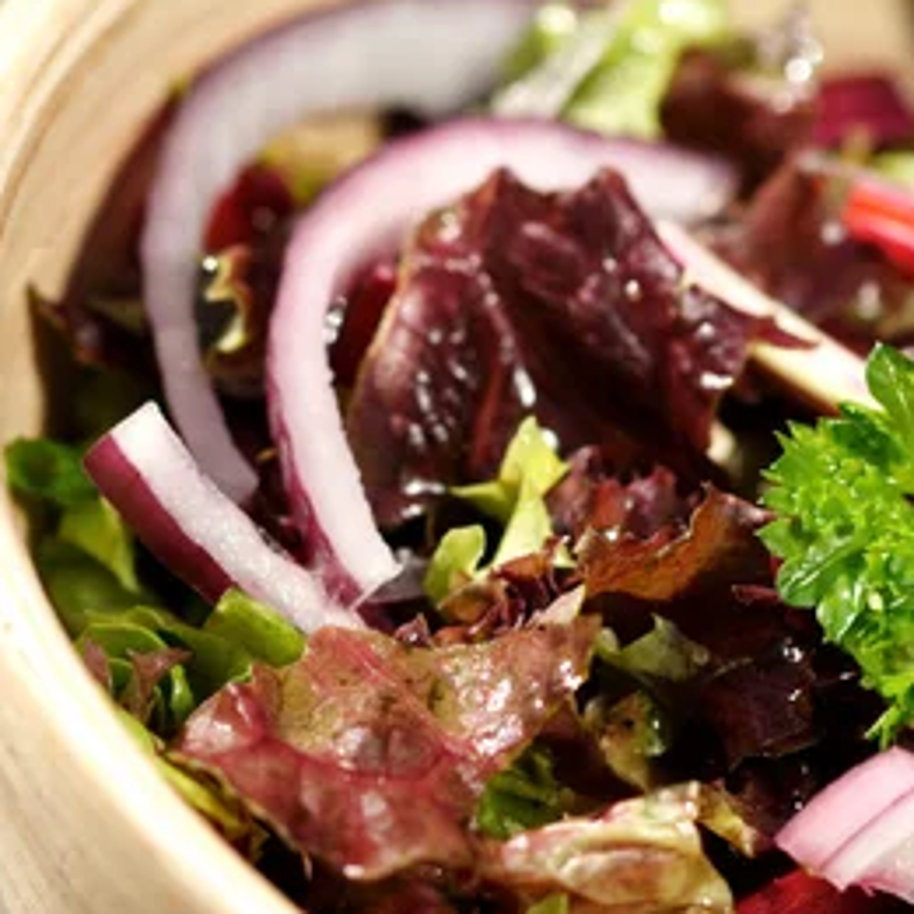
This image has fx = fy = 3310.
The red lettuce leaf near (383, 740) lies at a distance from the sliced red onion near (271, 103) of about 12 cm.
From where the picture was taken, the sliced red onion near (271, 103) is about 46 cm away.
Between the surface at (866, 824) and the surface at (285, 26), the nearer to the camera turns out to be the surface at (866, 824).
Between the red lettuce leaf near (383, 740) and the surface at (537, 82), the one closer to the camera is the red lettuce leaf near (383, 740).
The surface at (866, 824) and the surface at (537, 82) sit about 15 cm from each other.
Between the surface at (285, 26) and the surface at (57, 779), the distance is 15 cm.
